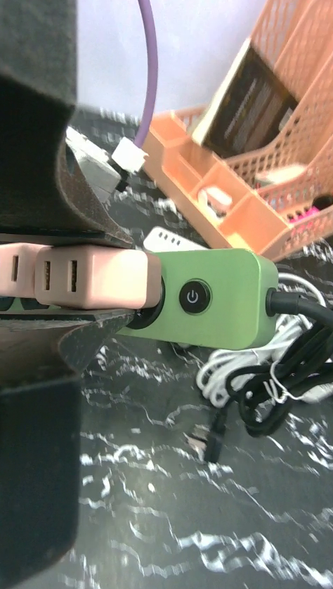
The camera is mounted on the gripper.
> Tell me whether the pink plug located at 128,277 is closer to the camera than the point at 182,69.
yes
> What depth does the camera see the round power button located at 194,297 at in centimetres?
14
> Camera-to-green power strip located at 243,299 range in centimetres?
13
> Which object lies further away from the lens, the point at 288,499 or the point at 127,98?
point at 127,98
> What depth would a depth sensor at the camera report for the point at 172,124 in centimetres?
53
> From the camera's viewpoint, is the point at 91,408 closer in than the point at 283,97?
yes
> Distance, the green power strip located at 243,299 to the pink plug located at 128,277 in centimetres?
5
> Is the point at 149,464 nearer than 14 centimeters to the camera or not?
no
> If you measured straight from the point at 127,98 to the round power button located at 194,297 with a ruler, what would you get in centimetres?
74
